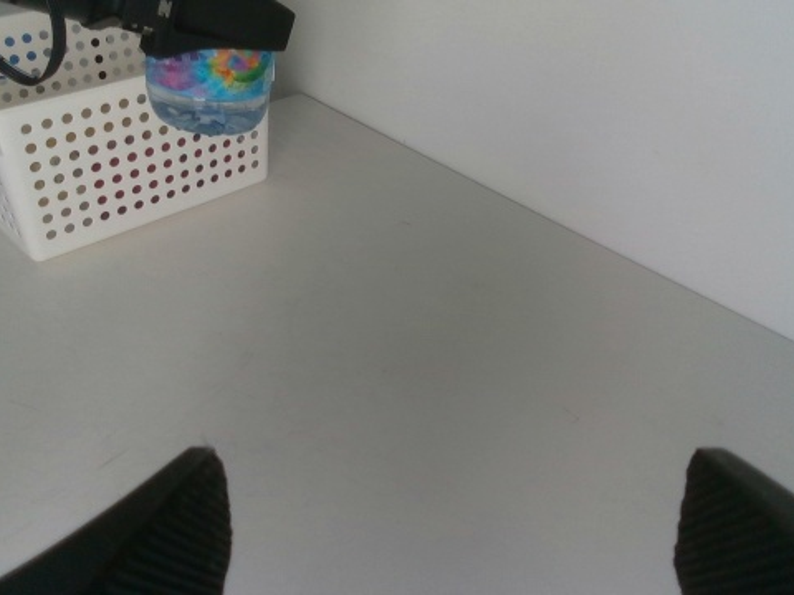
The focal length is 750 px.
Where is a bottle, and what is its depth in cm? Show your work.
Pixel: (209, 83)
Opposite edges: (149, 92), (268, 92)
Size in pixels = 268 - 149 = 119 px
Actual size ≈ 5.9 cm
Distance from the camera = focal length · actual size / size in pixels = 750 · 5.9 / 119 = 37.2 cm
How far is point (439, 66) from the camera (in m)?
0.744
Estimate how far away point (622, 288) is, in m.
0.652
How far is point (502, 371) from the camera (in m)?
0.558
